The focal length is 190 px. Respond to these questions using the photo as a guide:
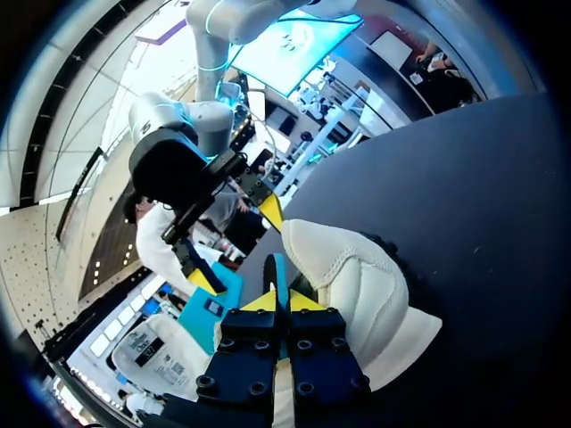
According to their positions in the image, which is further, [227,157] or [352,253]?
[227,157]

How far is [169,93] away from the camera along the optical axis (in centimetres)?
366.9

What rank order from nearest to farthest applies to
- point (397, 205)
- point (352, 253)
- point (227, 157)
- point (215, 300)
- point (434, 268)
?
point (352, 253) → point (434, 268) → point (227, 157) → point (397, 205) → point (215, 300)

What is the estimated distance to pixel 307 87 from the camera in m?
2.24

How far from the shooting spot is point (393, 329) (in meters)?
0.08

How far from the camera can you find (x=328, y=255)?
86 millimetres

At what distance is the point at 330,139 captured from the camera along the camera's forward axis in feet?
10.89

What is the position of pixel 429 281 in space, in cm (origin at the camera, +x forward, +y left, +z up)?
(11.4, -11.9, -5.1)

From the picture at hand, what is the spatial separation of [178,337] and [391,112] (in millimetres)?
2070

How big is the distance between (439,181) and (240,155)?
0.745 feet

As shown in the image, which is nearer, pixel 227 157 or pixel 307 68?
pixel 227 157

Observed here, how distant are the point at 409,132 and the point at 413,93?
1.67m

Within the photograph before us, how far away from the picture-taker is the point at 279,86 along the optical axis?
3.652 feet

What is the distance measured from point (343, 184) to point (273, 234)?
1.423 feet

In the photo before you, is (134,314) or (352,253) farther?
(134,314)

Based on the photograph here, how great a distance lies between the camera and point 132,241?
560.3 centimetres

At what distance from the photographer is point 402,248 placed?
0.17 metres

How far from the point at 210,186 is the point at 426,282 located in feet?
0.75

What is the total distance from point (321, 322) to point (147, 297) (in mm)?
7905

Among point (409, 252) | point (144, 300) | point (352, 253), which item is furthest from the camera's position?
point (144, 300)

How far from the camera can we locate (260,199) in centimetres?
17.4

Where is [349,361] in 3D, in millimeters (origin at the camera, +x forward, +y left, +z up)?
(49, -23, -50)

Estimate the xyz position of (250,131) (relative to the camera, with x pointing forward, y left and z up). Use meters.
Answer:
(5.425, 1.053, 2.731)
